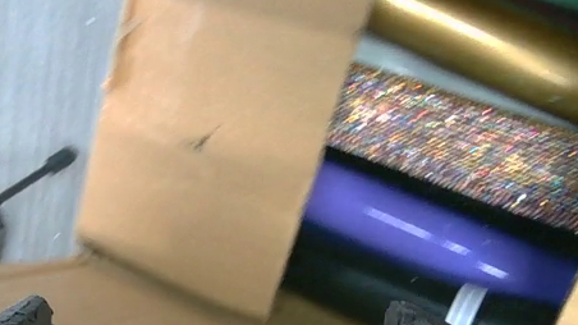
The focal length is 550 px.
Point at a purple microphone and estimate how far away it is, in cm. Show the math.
Position in the image: (429, 238)
Endpoints: (427, 272), (452, 211)
Apparent span = √((452 - 427)² + (272 - 211)²) = 66 px
Actual span ≈ 3.0 cm
Depth = focal length · actual span / apparent span = 550 · 3.0 / 66 = 25.0 cm
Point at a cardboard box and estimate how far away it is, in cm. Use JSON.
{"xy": [244, 14], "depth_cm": 20.2}
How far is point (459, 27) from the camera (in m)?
0.22
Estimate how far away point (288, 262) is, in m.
0.26
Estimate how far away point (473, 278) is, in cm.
24.0
